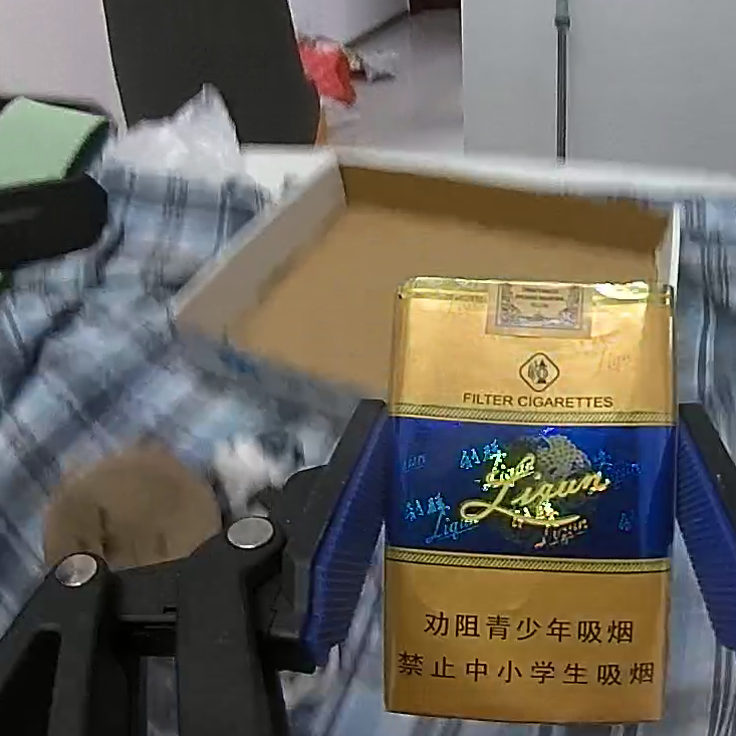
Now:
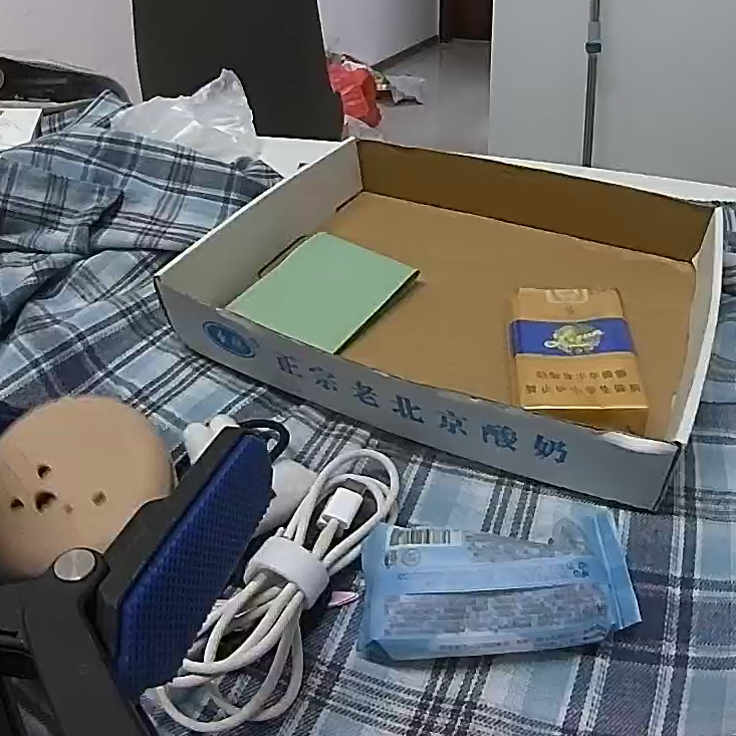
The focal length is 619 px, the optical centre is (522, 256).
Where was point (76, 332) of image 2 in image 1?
[97, 365]
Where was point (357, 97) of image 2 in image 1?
[332, 79]
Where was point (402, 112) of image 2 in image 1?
[376, 89]
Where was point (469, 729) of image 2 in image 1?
hidden
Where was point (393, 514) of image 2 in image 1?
hidden
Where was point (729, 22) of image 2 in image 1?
out of view
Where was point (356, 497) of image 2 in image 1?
hidden
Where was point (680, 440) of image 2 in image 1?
hidden
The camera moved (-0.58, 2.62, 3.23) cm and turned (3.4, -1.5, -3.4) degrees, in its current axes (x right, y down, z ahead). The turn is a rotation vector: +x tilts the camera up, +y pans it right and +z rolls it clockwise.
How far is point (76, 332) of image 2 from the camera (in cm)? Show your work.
Same point in image 1: (97, 365)
Lens distortion: too large to triangulate
Estimated depth ≈ 25.7 cm
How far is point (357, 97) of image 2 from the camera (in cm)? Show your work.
Same point in image 1: (332, 79)
Lens distortion: too large to triangulate
Estimated depth ≈ 244.0 cm
